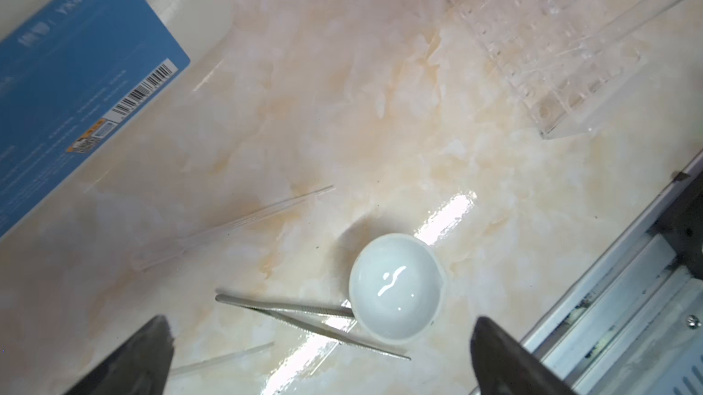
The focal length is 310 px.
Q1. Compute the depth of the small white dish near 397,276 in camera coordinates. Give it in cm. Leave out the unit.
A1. 21.7

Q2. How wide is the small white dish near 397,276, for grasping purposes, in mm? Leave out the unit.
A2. 65

